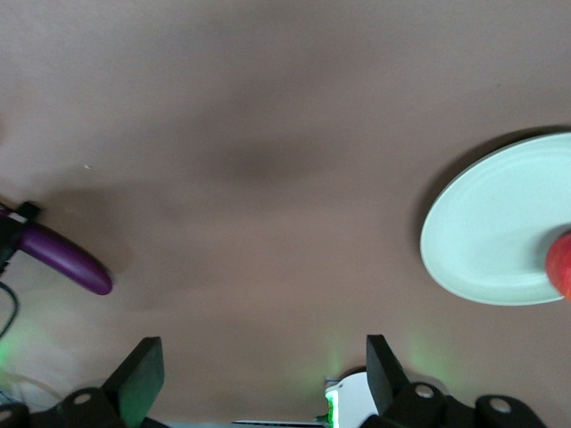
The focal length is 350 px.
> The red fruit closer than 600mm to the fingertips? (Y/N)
Y
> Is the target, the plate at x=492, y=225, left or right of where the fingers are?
Right
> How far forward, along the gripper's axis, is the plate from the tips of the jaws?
211mm
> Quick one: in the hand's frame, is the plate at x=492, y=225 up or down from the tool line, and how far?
25mm up
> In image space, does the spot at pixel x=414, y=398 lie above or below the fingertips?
Below
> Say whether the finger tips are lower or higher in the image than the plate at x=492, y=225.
Lower
